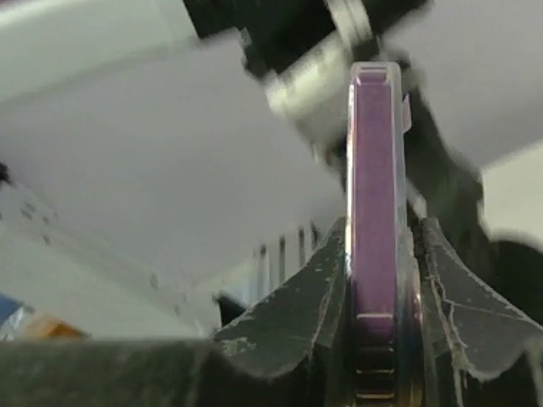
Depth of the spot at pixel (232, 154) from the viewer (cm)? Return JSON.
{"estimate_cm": 80.2}

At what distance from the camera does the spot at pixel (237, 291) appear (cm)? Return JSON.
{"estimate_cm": 84.0}

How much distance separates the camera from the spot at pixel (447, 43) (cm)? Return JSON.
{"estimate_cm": 70.8}

